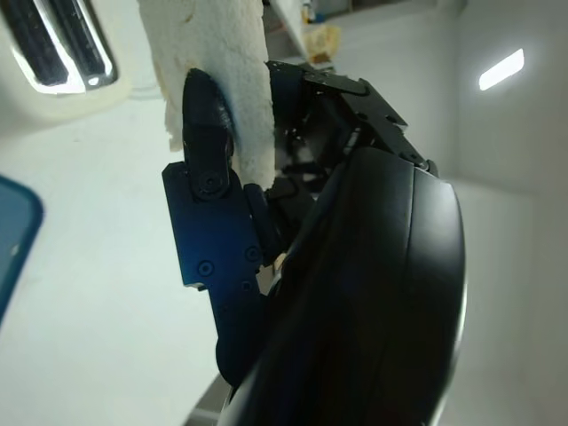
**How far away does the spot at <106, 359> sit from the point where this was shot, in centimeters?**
approx. 41.9 cm

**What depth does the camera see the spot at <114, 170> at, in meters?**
approx. 0.436 m

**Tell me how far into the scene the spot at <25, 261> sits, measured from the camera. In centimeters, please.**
approx. 31.9 cm

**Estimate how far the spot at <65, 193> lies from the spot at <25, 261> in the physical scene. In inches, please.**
approx. 3.8 in

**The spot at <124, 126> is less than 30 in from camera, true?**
yes

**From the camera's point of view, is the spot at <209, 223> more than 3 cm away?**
yes

